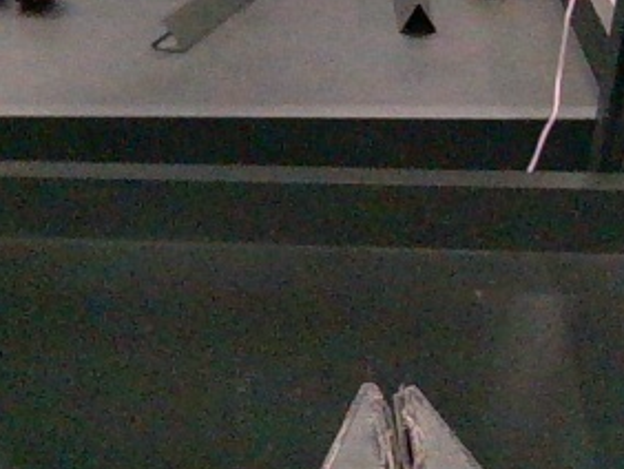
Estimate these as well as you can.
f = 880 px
Q1. Between the spot at [297, 251] and the spot at [594, 447], how far is it (inches)? No need to be exact. Return JSON.
A1. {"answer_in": 12}

Q2. 13 in — is the spot at [585, 337] closer than that to the camera? Return JSON.
A2. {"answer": false}

Q3. Camera-to-spot at [616, 237] range (inches)? No need to be exact. Return JSON.
A3. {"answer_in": 31}

Q4. When you look at this picture and think about how far things are from the camera, which would you say is nearer, the spot at [594, 447] or the spot at [297, 251]? Return JSON.
A4. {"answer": "spot at [594, 447]"}

Q5. What's the camera depth reading for the spot at [483, 319] (inches)? No need to be exact. Return JSON.
A5. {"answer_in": 28}

Q6. When you look at this picture and think about how far things are from the camera, which would you say is nearer, the spot at [233, 18] or the spot at [618, 105]? Return JSON.
A6. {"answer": "spot at [618, 105]"}

Q7. What distance separates the spot at [618, 105] from the spot at [585, 337] (inches)? No need to be exact. Return JSON.
A7. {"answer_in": 8}

Q8. Not the pixel distance, the real one: how far is the spot at [483, 319] from the spot at [233, 18] (inches)? No need to be exact. Return JSON.
A8. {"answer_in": 27}

